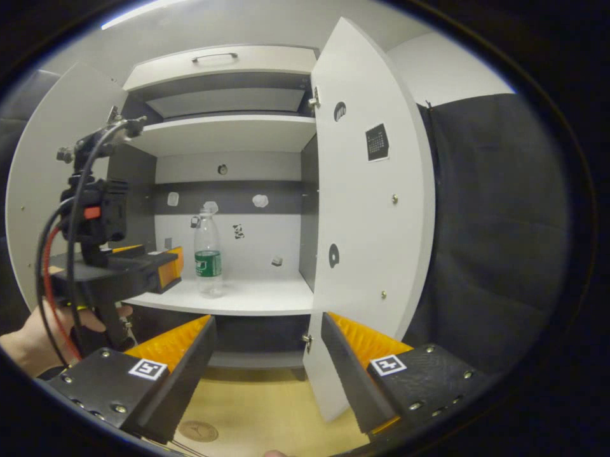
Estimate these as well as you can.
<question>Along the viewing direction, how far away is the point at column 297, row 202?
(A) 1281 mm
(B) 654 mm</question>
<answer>B</answer>
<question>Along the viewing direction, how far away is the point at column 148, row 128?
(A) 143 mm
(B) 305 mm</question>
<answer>B</answer>
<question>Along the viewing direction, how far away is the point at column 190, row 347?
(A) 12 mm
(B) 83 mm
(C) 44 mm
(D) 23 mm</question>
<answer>B</answer>
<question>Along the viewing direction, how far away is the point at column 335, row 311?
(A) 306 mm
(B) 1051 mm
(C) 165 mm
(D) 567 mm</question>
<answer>A</answer>
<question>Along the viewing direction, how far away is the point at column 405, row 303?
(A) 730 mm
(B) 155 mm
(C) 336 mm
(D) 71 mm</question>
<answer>B</answer>
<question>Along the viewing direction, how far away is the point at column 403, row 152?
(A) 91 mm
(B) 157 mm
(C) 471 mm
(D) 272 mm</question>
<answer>B</answer>
